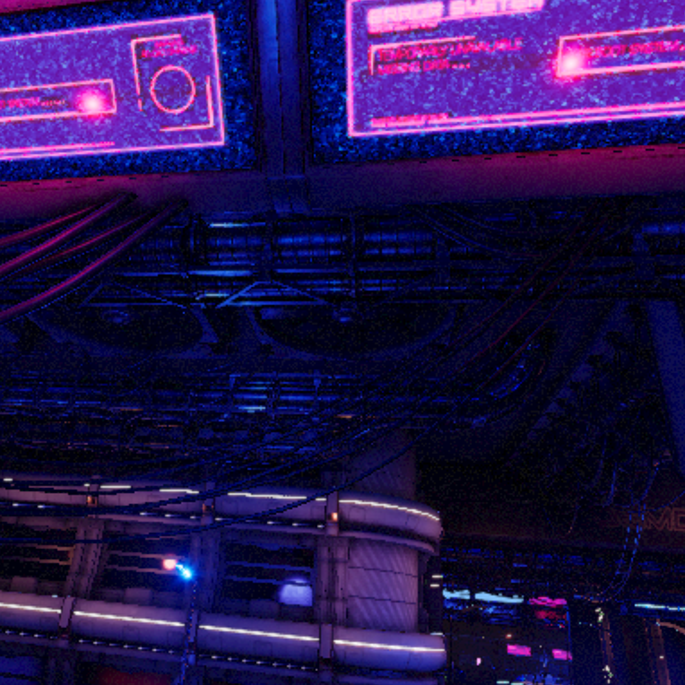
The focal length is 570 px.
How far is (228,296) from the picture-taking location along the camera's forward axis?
893 centimetres

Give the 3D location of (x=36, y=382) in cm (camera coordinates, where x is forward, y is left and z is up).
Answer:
(1707, 971, -128)

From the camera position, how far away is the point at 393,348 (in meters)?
15.8

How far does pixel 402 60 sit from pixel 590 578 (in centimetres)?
3417

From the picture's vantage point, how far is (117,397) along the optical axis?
16.7 metres

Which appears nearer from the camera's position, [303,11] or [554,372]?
[303,11]

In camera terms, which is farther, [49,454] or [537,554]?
[537,554]

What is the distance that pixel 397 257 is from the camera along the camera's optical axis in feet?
28.6

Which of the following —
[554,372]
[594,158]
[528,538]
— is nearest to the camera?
[594,158]

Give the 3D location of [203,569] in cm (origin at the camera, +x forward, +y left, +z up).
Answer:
(2196, 551, -881)

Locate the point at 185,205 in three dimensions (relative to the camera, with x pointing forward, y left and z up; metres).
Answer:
(5.06, 1.45, 1.25)

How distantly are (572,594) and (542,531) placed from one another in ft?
47.8

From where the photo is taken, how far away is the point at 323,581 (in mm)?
21483

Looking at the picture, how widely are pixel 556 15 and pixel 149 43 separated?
10.2 ft

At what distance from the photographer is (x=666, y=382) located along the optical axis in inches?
499

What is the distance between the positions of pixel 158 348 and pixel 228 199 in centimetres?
1243

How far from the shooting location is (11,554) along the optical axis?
899 inches

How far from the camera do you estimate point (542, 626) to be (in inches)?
2393

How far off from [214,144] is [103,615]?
21.3 meters

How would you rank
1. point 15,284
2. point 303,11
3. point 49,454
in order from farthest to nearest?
point 49,454
point 15,284
point 303,11

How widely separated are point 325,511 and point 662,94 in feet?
63.3

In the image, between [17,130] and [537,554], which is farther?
[537,554]

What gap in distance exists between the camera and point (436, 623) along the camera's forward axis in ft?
92.5
